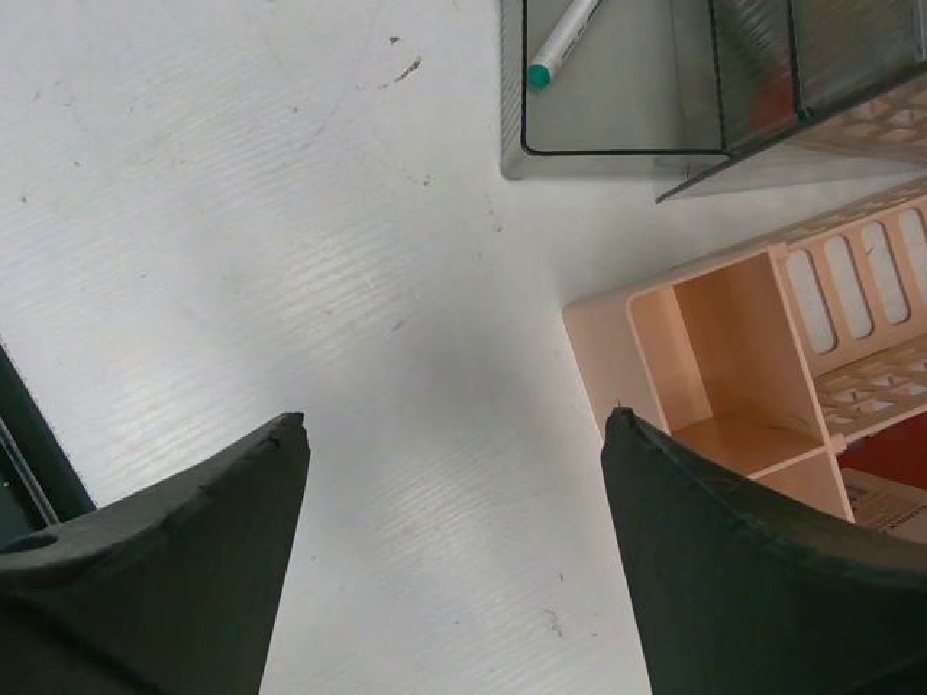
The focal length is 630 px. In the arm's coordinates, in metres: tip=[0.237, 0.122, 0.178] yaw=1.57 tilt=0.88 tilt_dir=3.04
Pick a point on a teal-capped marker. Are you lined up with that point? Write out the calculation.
Teal-capped marker: pixel (572, 36)
Going straight down, the gripper lands at: (420, 386)
Offset right in the picture ≈ 0.074 m
Offset up in the picture ≈ 0.171 m
Picture right, in the arm's axes = (cos(yaw), sin(yaw)) = (cos(1.57), sin(1.57)) = (0.001, 1.000)
Picture up, in the arm's axes = (-sin(yaw), cos(yaw)) = (-1.000, 0.001)
Move = offset right · picture right + offset up · picture up = 0.074 · (0.001, 1.000) + 0.171 · (-1.000, 0.001) = (-0.171, 0.074) m
New position = tip + move = (0.237, 0.122) + (-0.171, 0.074) = (0.066, 0.196) m
Distance to move = √((-0.171)² + 0.074²) = 0.186 m
Lined up (within 0.02 m)? 0.186 ≥ 0.02, so no
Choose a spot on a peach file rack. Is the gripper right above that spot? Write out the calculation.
Peach file rack: pixel (827, 329)
Going straight down, the gripper lands at: (420, 386)
Offset right in the picture ≈ 0.222 m
Offset up in the picture ≈ 0.029 m
Picture right, in the arm's axes = (cos(yaw), sin(yaw)) = (cos(1.57), sin(1.57)) = (0.001, 1.000)
Picture up, in the arm's axes = (-sin(yaw), cos(yaw)) = (-1.000, 0.001)
Move = offset right · picture right + offset up · picture up = 0.222 · (0.001, 1.000) + 0.029 · (-1.000, 0.001) = (-0.029, 0.222) m
New position = tip + move = (0.237, 0.122) + (-0.029, 0.222) = (0.208, 0.344) m
Distance to move = √((-0.029)² + 0.222²) = 0.224 m
Lined up (within 0.02 m)? 0.224 ≥ 0.02, so no
